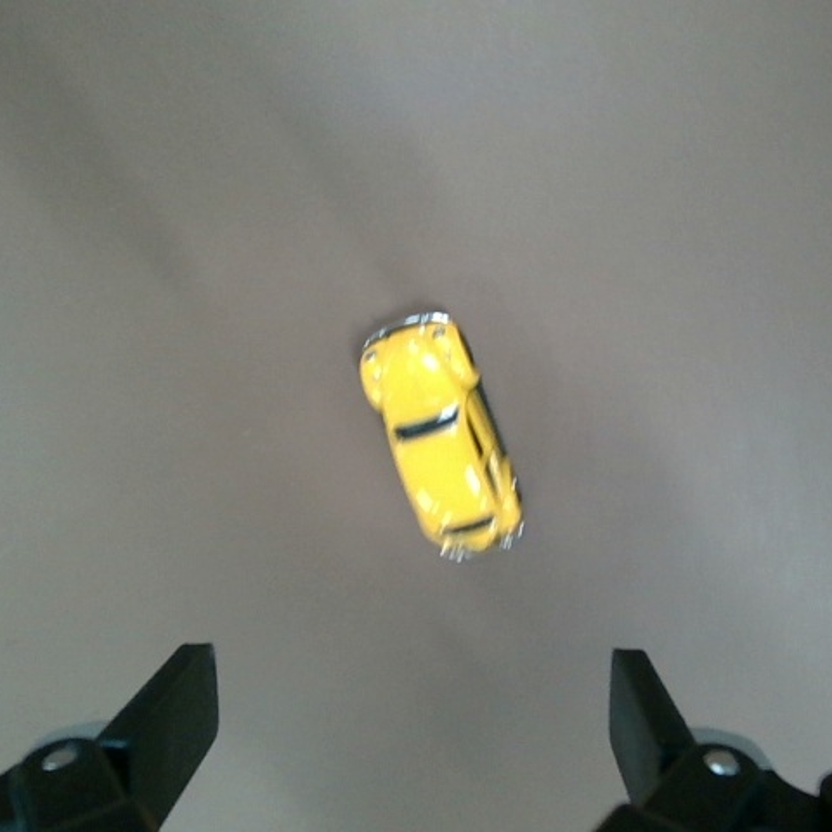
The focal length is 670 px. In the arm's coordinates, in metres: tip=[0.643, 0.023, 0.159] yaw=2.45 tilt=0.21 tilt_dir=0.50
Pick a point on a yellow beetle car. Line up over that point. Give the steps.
Yellow beetle car: pixel (439, 437)
Spot straight below the gripper: (457, 470)
Gap right in the image: about -0.006 m
Gap up in the image: about 0.014 m
Image right, in the arm's axes = (cos(yaw), sin(yaw)) = (cos(2.45), sin(2.45)) = (-0.770, 0.638)
Image up, in the arm's axes = (-sin(yaw), cos(yaw)) = (-0.638, -0.770)
Move = gap right * image right + gap up * image up = -0.006 * (-0.770, 0.638) + 0.014 * (-0.638, -0.770) = (-0.004, -0.015) m
Goal = tip + move = (0.643, 0.023) + (-0.004, -0.015) = (0.639, 0.008) m
Distance to move = sqrt((-0.004)^2 + (-0.015)^2) = 0.016 m
Lined up to begin with (within 0.02 m)? 0.016 < 0.02, so yes
